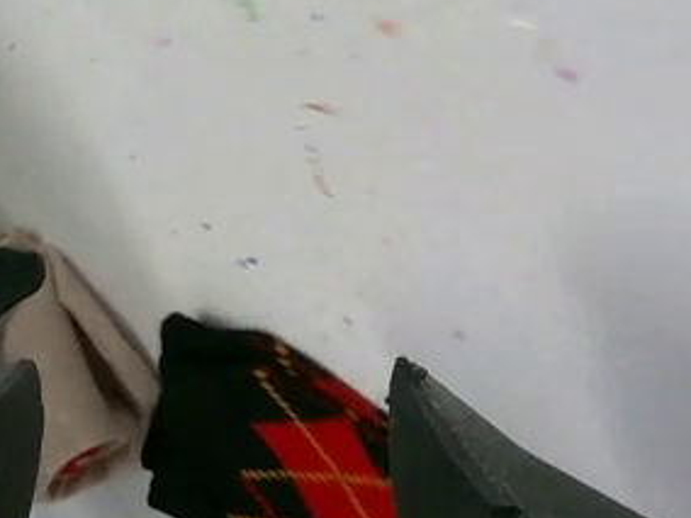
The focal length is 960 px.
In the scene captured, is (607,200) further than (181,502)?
No

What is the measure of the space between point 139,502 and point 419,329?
148 millimetres

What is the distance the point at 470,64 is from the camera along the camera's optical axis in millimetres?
205

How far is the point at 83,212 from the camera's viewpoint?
0.29 meters

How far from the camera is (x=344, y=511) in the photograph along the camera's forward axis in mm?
261

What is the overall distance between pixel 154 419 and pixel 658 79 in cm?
18.1

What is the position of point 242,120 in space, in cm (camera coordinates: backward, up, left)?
(-24.5, 3.5, 2.7)

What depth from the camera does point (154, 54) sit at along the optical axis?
0.833ft

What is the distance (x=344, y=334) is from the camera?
0.25 metres

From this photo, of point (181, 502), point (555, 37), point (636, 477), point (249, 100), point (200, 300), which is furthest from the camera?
point (181, 502)

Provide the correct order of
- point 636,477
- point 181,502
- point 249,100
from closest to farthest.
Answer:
point 636,477 < point 249,100 < point 181,502

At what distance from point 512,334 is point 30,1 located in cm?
16.8

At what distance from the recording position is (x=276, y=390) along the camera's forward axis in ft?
0.85

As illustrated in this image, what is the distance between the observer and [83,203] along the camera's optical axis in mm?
291

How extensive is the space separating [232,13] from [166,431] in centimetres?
13.1

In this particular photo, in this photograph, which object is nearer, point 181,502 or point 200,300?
point 200,300

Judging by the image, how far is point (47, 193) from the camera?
0.30 metres

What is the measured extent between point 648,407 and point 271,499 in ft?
0.38

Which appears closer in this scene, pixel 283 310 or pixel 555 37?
pixel 555 37

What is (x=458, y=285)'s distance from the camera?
22.6 cm

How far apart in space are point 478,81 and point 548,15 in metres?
0.02

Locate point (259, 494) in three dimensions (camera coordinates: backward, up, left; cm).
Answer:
(-27.9, -6.9, 2.6)

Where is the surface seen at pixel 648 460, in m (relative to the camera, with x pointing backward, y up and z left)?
(-0.215, -0.044, -0.065)
